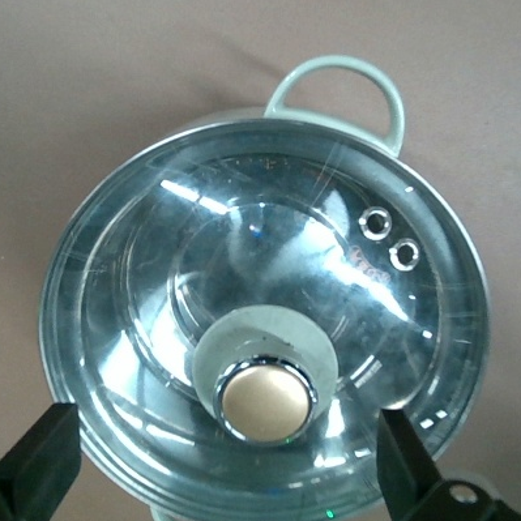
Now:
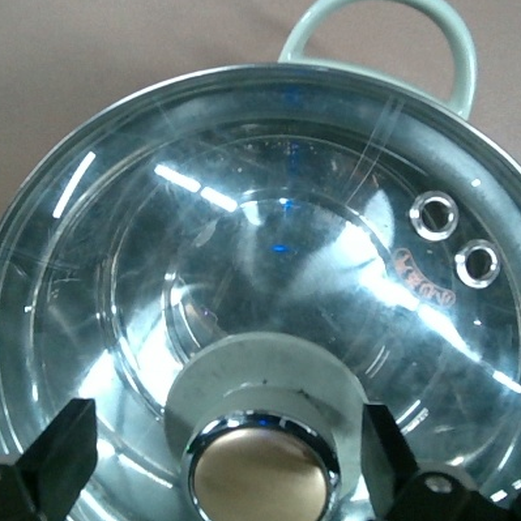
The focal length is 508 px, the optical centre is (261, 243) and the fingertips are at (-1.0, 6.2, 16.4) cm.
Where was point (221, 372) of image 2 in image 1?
[234, 333]
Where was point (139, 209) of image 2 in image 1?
[150, 216]
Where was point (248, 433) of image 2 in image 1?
[256, 369]
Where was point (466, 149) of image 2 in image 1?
[398, 175]
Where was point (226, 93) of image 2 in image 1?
[229, 136]
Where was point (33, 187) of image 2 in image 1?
[88, 206]
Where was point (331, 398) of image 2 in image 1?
[309, 348]
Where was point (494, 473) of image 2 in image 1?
[422, 401]
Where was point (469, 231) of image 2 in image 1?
[403, 230]
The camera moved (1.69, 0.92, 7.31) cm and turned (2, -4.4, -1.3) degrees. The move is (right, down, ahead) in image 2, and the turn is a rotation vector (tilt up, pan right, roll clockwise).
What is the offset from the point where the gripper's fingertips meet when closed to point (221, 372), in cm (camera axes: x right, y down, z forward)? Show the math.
Same point in image 1: (234, 333)
Lens distortion: small
Corrected for the turn = (234, 333) rotated by (-2, 4.4, 1.3) degrees = (271, 351)
Shift in x = 271 − 221 = 50 px
Pixels from centre = 271 − 261 = 10 px
Depth = (focal length × move right − pixels from centre × move ahead) ÷ shift = (508 × 1.69 − 10 × 7.31) ÷ 50 = (858.52 − 73.1) ÷ 50 = 785.42 ÷ 50 = 15.7 cm
Right of the camera = (x − centre x) × depth ÷ focal length = (221 − 261) × 15.7 ÷ 508 = -1.2 cm
Down from the camera = (y − centre y) × depth ÷ focal length = (372 − 243) × 15.7 ÷ 508 = 4.0 cm
From the fingertips = (right, down, depth) − fingertips = (-1.2, 4.0, 15.7) − (-1.0, 6.2, 16.4) = (-0.2, -2.2, -0.7) cm
Between the fingers? no
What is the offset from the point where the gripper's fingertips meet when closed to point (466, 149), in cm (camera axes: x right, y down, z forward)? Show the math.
Same point in image 1: (398, 175)
Lens distortion: small
Corrected for the turn = (398, 175) rotated by (-2, 4.4, 1.3) degrees = (442, 195)
Shift in y = 195 − 149 = 46 px
Pixels from centre = 195 − 243 = -48 px
Depth = (focal length × move down − pixels from centre × move ahead) ÷ shift = (508 × 0.92 − (-48) × 7.31) ÷ 46 = (467.36 − (-350.88)) ÷ 46 = 818.24 ÷ 46 = 17.8 cm
Right of the camera = (x − centre x) × depth ÷ focal length = (466 − 261) × 17.8 ÷ 508 = 7.2 cm
Down from the camera = (y − centre y) × depth ÷ focal length = (149 − 243) × 17.8 ÷ 508 = -3.3 cm
From the fingertips = (right, down, depth) − fingertips = (7.2, -3.3, 17.8) − (-1.0, 6.2, 16.4) = (8.2, -9.5, 1.4) cm
Between the fingers? no
